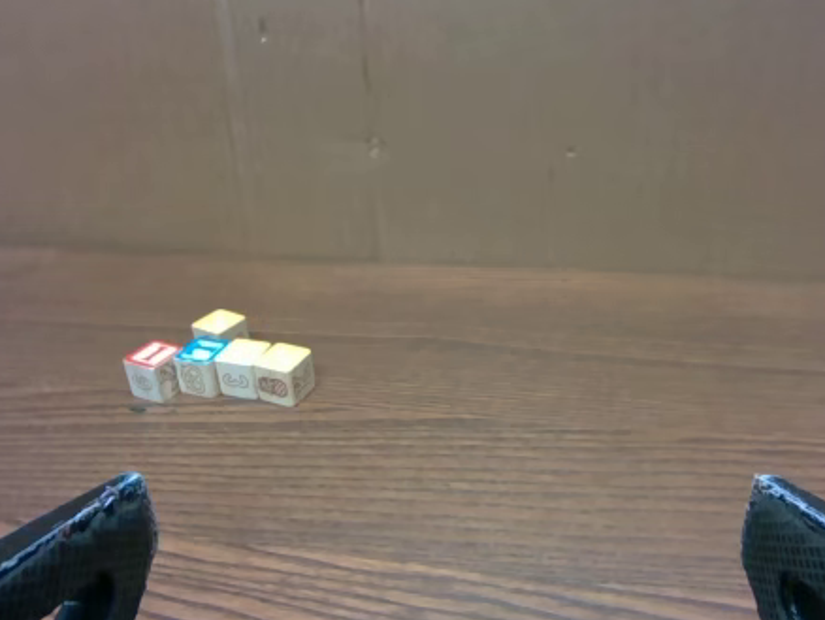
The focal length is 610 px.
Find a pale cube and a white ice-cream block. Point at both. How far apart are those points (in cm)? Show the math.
Pale cube: pixel (196, 358), depth ~ 42.8 cm
White ice-cream block: pixel (145, 362), depth ~ 42.5 cm
Gap in the image plane ~ 3.5 cm
Depth gap = 42.8 - 42.5 = 0.3 cm
Distance = sqrt(gap in the image plane**2 + depth gap**2) = sqrt(3.5**2 + 0.3**2) = 3.5 cm
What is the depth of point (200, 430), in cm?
40.4
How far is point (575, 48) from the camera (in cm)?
53.8
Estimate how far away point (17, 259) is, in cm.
68.8
